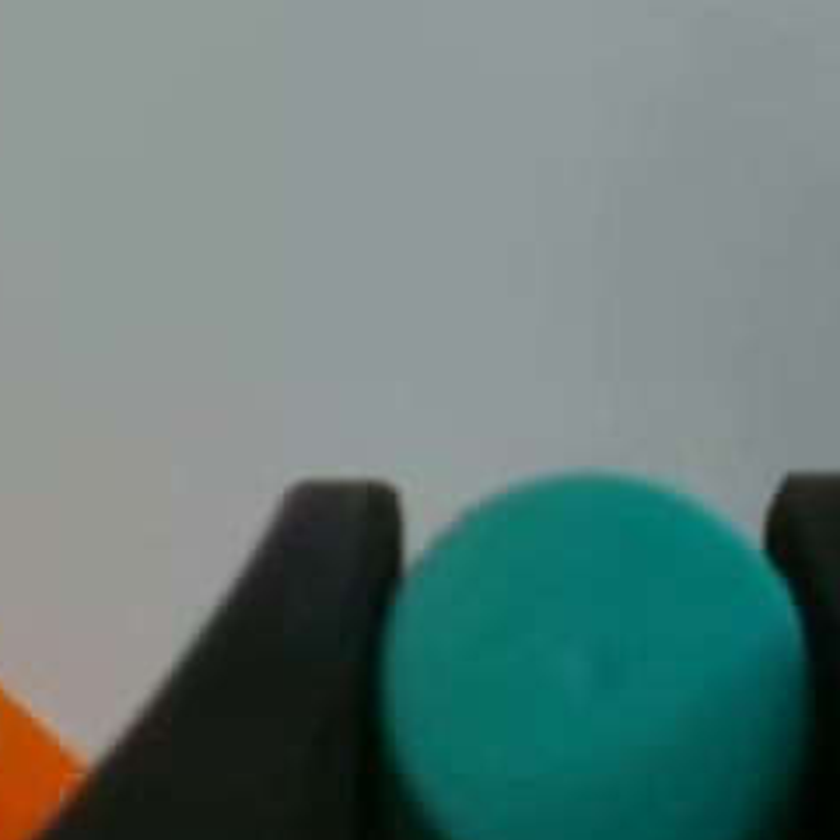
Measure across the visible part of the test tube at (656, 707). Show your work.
True size: about 2.0 cm
Opposite edges: (383, 707), (810, 707)
Size in the image = 810 - 383 = 427 px
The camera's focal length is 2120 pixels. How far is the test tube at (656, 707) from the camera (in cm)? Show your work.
Distance from the camera = focal length * true size / size in the image = 2120 * 2.0 / 427 = 9.9 cm
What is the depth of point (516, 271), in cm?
46.4
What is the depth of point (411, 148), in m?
0.480
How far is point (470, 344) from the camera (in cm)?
45.1
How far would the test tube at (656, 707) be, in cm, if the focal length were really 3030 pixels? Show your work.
Distance from the camera = focal length * true size / size in the image = 3030 * 2.0 / 427 = 14.2 cm
